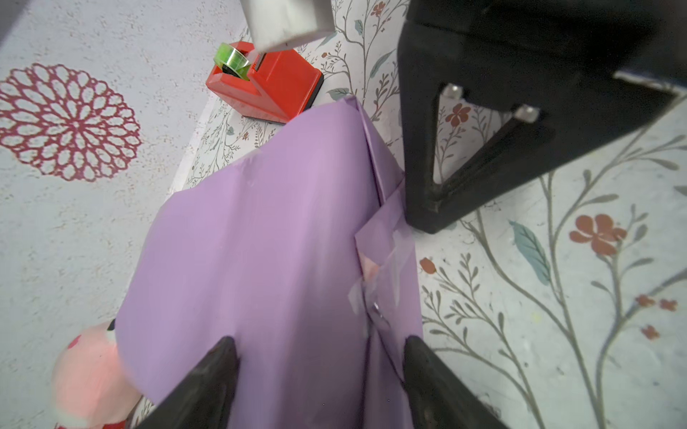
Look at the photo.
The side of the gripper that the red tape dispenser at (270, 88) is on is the left.
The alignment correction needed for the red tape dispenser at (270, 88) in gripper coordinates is 4.7 cm to the left and 8.4 cm up.
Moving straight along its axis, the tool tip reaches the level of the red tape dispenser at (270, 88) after 19.6 cm.
